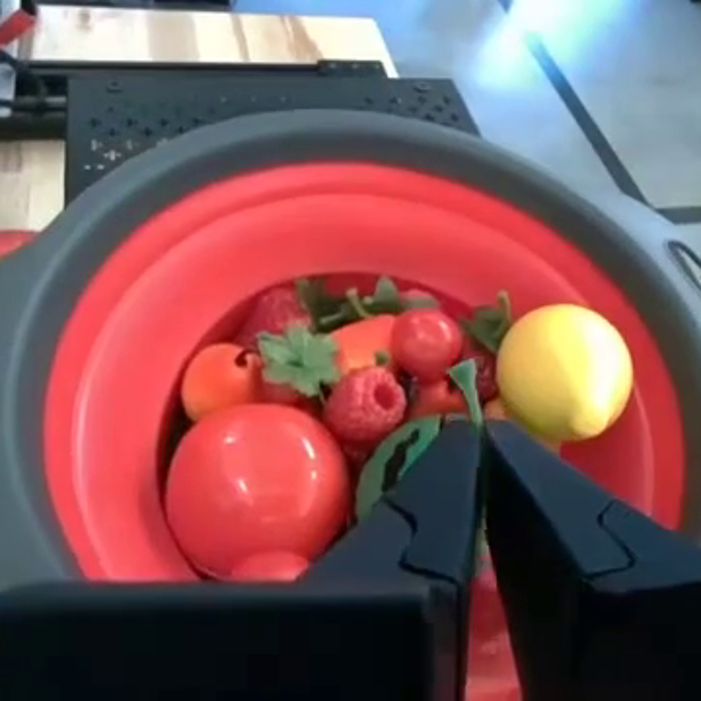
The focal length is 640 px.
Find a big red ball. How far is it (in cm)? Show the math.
Location: (256, 489)
Opposite edges: (166, 491), (349, 491)
Span in pixels = 349 - 166 = 183 px
Physical span ≈ 5.3 cm
Distance from the camera = focal length · physical span / span in pixels = 640 · 5.3 / 183 = 18.5 cm
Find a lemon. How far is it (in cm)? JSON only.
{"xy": [565, 370], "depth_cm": 19.2}
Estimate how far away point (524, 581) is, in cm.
8.0
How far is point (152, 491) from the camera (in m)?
0.189
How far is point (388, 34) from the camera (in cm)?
217.0
